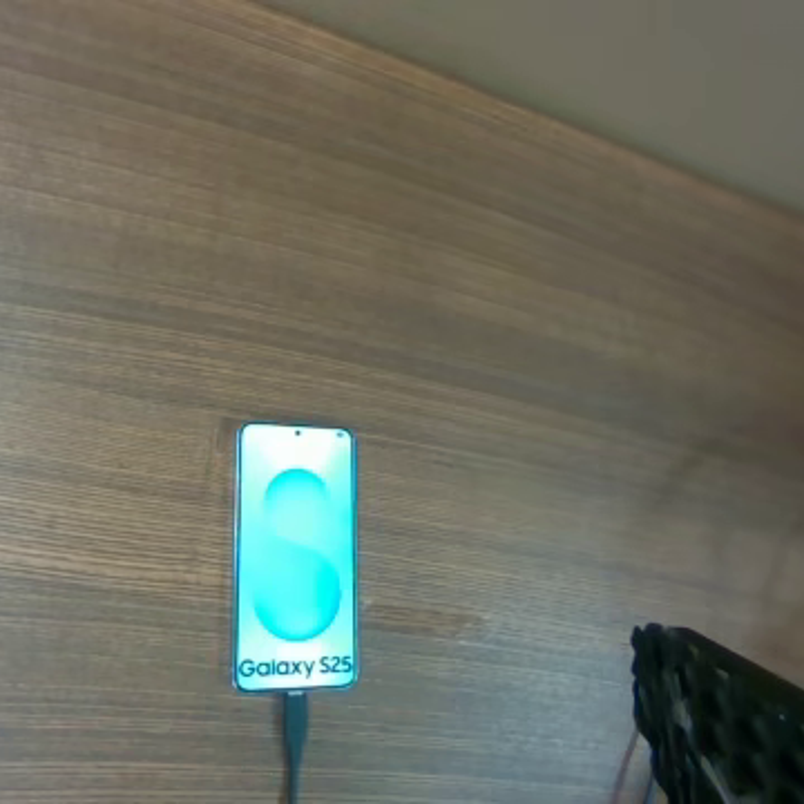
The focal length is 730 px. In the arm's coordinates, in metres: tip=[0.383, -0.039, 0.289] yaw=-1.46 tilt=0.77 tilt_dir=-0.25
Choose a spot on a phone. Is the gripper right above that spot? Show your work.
Phone: at (295, 510)
Where the gripper would land: (118, 604)
Error right in the picture ≈ 0.093 m
Error up in the picture ≈ 0.052 m
Picture right, in the arm's axes = (cos(yaw), sin(yaw)) = (cos(-1.46), sin(-1.46)) = (0.111, -0.994)
Picture up, in the arm's axes = (-sin(yaw), cos(yaw)) = (0.994, 0.111)
Move = error right × picture right + error up × picture up = 0.093 × (0.111, -0.994) + 0.052 × (0.994, 0.111) = (0.062, -0.087) m
Target = tip + move = (0.383, -0.039) + (0.062, -0.087) = (0.445, -0.126) m
Length of the move = √(0.062² + (-0.087)²) = 0.107 m
Lined up (within 0.02 m)? 0.107 ≥ 0.02, so no
